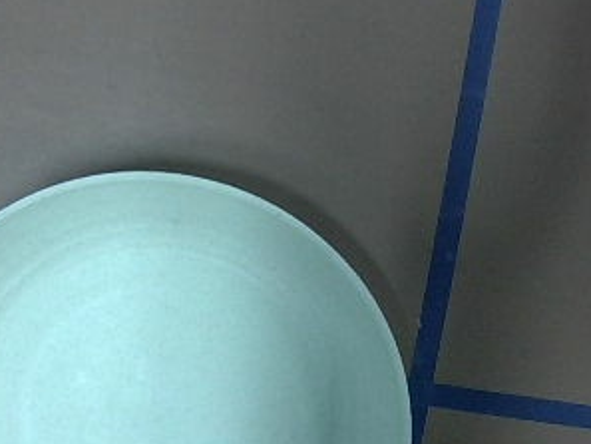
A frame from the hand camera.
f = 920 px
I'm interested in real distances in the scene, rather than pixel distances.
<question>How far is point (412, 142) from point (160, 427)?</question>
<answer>15.4 centimetres</answer>
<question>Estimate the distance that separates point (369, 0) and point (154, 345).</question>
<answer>16.0 centimetres</answer>
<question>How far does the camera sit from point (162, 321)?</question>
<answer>36.9 centimetres</answer>
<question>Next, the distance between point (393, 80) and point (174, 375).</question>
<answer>14.6 centimetres</answer>
